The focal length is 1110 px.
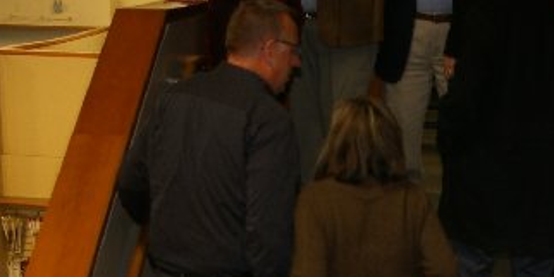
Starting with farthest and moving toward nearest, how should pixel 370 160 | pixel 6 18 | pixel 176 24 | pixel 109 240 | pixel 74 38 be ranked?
pixel 6 18
pixel 74 38
pixel 176 24
pixel 109 240
pixel 370 160

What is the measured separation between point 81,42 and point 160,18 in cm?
901

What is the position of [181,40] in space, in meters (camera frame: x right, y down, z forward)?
(-0.39, -0.40, 4.56)

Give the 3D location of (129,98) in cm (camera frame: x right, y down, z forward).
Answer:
(-51, -14, 387)

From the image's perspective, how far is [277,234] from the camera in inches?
125

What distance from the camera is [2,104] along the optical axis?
36.4 feet

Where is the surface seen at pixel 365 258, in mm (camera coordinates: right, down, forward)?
(242, 328, 3014)

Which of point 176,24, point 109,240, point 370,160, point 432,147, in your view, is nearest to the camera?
point 370,160

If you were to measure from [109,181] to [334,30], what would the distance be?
1.45 m

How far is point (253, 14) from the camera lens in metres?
3.24

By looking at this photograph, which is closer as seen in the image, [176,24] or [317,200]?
[317,200]

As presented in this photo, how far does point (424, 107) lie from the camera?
16.3 ft

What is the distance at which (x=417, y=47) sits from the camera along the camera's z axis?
16.1 ft

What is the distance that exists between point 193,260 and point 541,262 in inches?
50.1

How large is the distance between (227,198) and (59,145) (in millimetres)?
7966

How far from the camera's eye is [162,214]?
10.9 feet

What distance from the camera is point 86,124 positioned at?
381 cm

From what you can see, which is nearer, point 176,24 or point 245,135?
point 245,135

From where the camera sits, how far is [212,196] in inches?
127

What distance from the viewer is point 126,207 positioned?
3553mm

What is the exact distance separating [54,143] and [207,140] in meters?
7.98

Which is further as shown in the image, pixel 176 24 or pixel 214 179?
pixel 176 24

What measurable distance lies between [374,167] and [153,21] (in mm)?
1430
